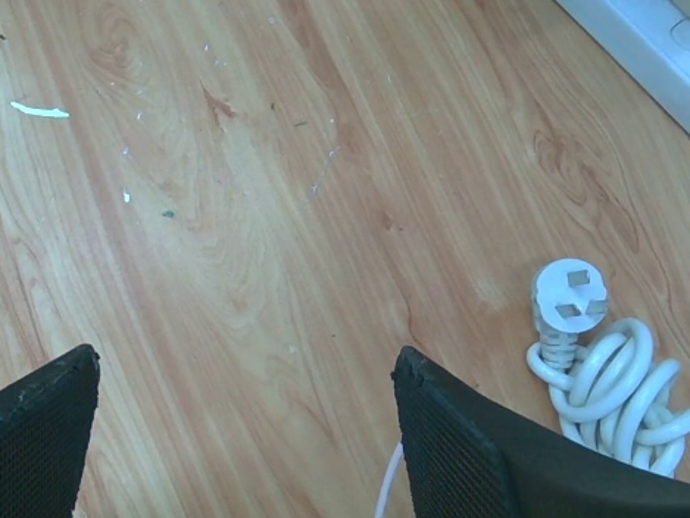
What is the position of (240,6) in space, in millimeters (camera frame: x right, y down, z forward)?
(-61, -145, 362)

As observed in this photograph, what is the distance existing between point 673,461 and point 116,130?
0.321 meters

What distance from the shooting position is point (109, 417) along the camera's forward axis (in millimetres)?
311

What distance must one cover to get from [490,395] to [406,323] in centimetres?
5.6

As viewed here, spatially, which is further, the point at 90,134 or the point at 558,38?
the point at 558,38

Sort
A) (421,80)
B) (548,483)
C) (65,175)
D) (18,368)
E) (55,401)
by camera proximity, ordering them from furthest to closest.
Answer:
(421,80) > (65,175) > (18,368) > (55,401) > (548,483)

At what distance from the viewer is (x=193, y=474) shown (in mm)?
310

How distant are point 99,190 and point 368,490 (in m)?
0.212

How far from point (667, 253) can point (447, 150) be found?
12.8 cm

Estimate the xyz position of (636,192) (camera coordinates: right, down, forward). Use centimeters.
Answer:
(15.6, -3.6, 36.4)

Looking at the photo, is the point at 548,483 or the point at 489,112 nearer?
the point at 548,483

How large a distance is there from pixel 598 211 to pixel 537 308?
0.271 feet

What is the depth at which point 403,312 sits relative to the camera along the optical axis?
33.8 cm

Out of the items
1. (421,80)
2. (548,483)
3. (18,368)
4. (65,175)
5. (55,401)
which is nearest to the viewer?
(548,483)

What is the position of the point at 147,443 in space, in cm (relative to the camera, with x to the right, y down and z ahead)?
(-10.1, 9.4, 31.0)

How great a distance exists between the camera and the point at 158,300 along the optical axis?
1.066 feet

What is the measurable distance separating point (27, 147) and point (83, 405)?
0.252 metres

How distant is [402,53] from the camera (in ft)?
1.202

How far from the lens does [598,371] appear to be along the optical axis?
305mm

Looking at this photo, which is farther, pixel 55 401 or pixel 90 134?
pixel 90 134

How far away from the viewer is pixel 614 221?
0.360 meters

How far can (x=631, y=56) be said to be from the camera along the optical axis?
36.7cm

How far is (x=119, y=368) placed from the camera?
12.44 inches
